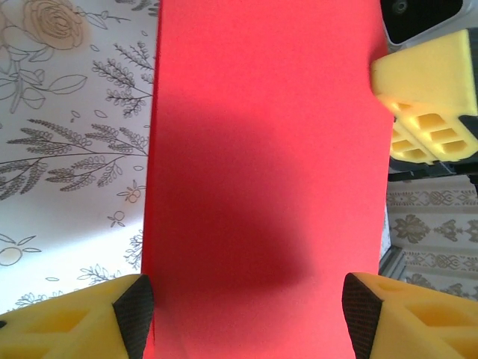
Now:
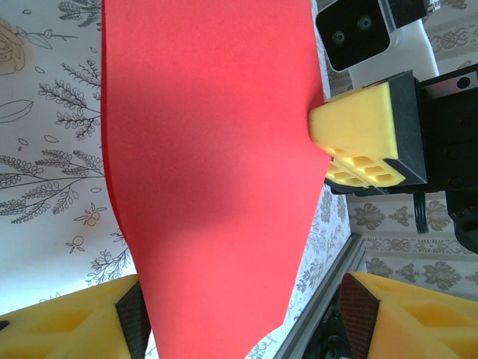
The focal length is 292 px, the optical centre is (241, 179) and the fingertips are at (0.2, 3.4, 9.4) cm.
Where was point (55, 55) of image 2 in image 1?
[109, 35]
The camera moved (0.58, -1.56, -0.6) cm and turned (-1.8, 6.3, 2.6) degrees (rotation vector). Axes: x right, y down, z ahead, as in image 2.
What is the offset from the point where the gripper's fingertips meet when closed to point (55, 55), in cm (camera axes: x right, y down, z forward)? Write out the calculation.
In image 1: (109, 35)
Lens distortion: small
Without the rotation = (109, 35) rotated by (1.8, -6.3, -2.6) degrees = (58, 22)
Parallax in y = 22 - 55 = -33 px
Pixels from centre = 22 - 179 = -157 px
Depth = (focal length * move down - pixels from centre * move ahead) / parallax = (292 * (-1.56) - (-157) * (-0.6)) / (-33) = (-455.52 - 94.2) / (-33) = -549.72 / (-33) = 16.7 cm
Right of the camera ~ -10.8 cm
Down from the camera ~ -7.2 cm
From the fingertips = (right, down, depth) - fingertips = (-10.8, -7.2, 16.7) - (0.2, 3.4, 9.4) = (-11.0, -10.6, 7.3) cm
Between the fingers? no
